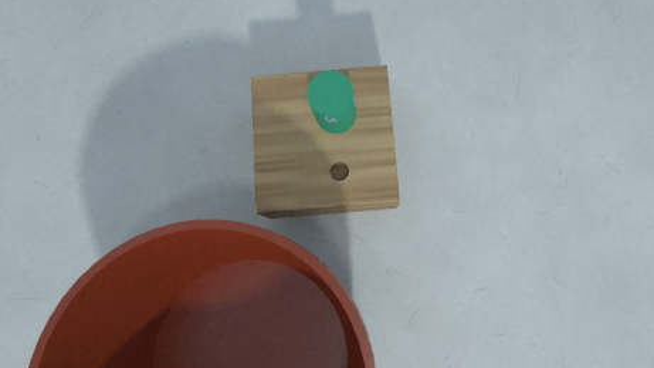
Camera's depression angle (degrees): 81
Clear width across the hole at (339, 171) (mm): 8
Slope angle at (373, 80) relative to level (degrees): 0
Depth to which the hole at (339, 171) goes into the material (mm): 10
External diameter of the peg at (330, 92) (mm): 18
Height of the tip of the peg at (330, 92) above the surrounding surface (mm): 33
